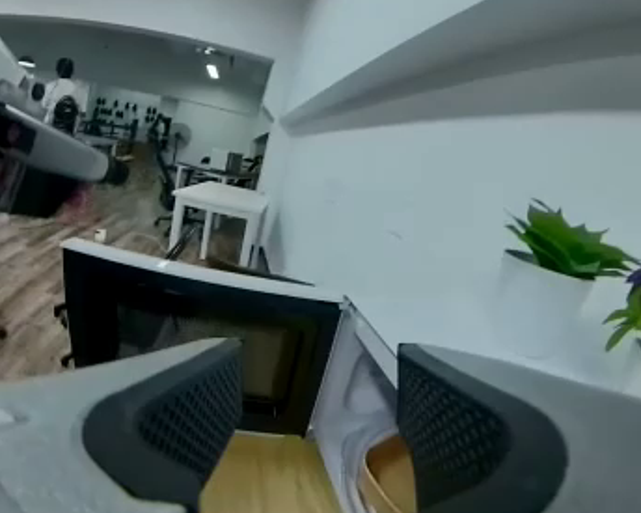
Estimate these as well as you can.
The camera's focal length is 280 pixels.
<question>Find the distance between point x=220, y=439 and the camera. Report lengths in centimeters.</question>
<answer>8.6</answer>
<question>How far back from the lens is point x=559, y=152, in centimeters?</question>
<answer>36.0</answer>
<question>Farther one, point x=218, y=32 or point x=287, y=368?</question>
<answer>point x=218, y=32</answer>
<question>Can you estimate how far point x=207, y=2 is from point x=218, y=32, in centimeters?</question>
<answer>35.5</answer>
